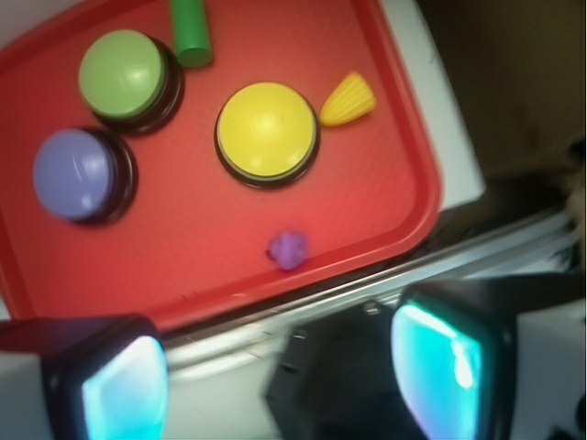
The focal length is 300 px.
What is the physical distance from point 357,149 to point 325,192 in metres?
0.046

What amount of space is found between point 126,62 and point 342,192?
0.682 ft

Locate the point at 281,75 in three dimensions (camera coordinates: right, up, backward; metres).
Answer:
(0.002, 0.131, -0.262)

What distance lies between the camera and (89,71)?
0.768ft

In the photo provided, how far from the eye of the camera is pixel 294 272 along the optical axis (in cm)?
25.7

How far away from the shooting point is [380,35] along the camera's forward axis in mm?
248

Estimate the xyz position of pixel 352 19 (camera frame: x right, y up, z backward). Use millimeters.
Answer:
(66, 183, -260)

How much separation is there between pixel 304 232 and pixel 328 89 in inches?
4.98

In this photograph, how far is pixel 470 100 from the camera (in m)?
0.259

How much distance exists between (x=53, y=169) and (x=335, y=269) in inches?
9.69

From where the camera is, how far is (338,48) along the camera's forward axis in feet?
0.854

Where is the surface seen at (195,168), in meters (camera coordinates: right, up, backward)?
(-0.073, 0.050, -0.267)

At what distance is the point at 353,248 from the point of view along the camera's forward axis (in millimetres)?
258

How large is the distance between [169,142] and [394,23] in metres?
0.230

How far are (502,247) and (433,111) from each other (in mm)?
135

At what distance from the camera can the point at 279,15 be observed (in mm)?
262

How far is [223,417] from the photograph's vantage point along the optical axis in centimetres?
27.1

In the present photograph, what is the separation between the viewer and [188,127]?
267 mm
